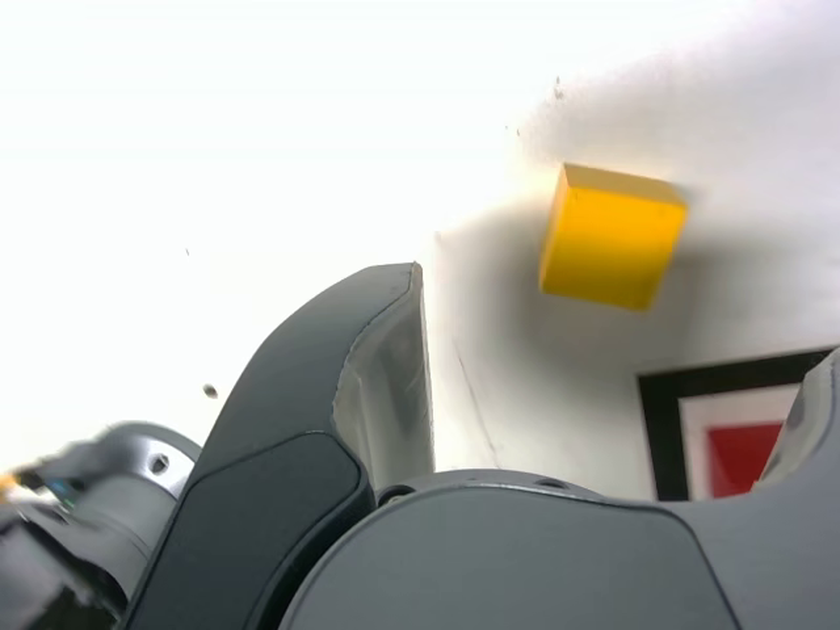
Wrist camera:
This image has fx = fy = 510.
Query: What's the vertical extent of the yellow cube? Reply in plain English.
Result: The yellow cube stands 4.1 cm high.
